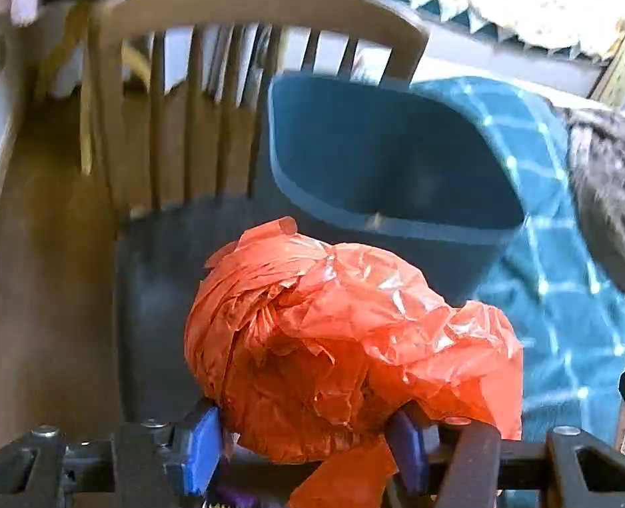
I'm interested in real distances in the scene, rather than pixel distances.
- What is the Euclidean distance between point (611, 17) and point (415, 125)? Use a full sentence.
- Between point (611, 17) and point (415, 125), the distance is 2069 millimetres.
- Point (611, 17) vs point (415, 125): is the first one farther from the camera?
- yes
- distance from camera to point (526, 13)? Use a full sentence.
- Point (526, 13) sits 1666 millimetres from the camera.
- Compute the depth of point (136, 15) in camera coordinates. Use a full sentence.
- The range from the camera to point (136, 15) is 484 millimetres.
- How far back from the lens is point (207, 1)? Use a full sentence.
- Point (207, 1) appears at a camera distance of 528 millimetres.
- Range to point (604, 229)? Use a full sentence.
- The estimated depth of point (604, 229) from the camera is 655 millimetres.
